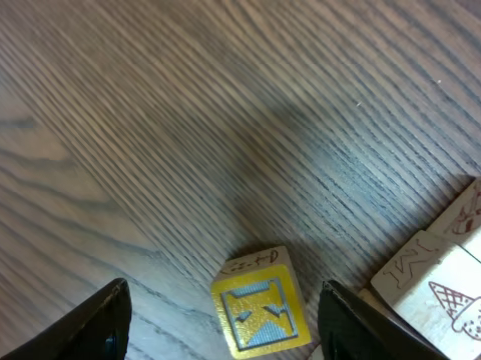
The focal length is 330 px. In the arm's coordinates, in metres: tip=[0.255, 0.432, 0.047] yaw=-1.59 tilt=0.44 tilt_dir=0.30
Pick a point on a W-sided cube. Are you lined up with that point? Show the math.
W-sided cube: pixel (258, 299)
Where the gripper would land: (232, 272)
Offset right in the picture ~ 0.009 m
Offset up in the picture ~ -0.009 m
Picture right, in the arm's axes = (cos(yaw), sin(yaw)) = (cos(-1.59), sin(-1.59)) = (-0.019, -1.000)
Picture up, in the arm's axes = (-sin(yaw), cos(yaw)) = (1.000, -0.019)
Move = offset right * picture right + offset up * picture up = 0.009 * (-0.019, -1.000) + (-0.009) * (1.000, -0.019) = (-0.009, -0.009) m
Goal = tip + move = (0.255, 0.432) + (-0.009, -0.009) = (0.246, 0.423) m
Length of the move = sqrt((-0.009)**2 + (-0.009)**2) = 0.013 m
Lined up (within 0.02 m)? 0.013 < 0.02, so yes
